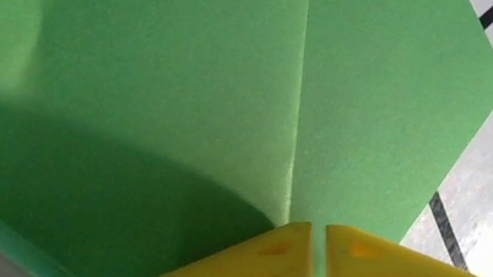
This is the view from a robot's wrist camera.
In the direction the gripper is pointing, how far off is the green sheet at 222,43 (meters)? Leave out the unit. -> 0.006
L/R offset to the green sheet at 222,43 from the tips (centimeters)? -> left by 1.6
